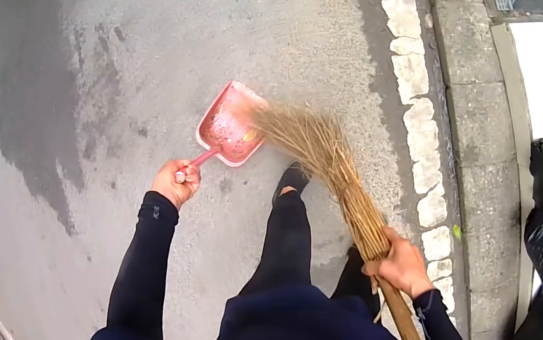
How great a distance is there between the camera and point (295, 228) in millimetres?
852

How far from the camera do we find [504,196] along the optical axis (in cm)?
109.4

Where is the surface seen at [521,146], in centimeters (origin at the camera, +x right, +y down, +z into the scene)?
(104.6, -15.4, 98.6)

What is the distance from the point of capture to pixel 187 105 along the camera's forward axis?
4.094 feet

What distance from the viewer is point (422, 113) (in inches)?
44.36

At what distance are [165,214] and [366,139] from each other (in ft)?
3.011

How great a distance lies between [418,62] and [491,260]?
1.023 m

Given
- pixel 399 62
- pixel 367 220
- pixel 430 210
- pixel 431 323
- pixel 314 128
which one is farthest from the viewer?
pixel 430 210

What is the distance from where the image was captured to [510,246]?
3.830 ft

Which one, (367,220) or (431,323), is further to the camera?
(367,220)

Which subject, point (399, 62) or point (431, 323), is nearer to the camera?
point (431, 323)

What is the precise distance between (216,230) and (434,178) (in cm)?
99.1

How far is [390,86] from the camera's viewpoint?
1.137 m

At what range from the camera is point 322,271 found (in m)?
1.338

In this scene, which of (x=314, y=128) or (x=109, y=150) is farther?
(x=109, y=150)

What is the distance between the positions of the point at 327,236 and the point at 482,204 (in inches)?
28.86

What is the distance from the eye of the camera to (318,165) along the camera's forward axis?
0.802 m

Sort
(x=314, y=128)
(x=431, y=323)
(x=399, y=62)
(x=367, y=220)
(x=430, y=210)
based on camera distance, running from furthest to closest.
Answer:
(x=430, y=210) > (x=399, y=62) > (x=314, y=128) > (x=367, y=220) > (x=431, y=323)

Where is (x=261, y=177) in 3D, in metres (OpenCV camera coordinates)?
(-0.041, 0.032, 1.274)

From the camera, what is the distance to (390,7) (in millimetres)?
1072

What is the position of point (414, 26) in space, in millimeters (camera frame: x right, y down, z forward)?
(541, -613, 1052)

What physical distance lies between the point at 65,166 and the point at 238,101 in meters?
1.034

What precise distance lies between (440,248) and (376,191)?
0.447 metres
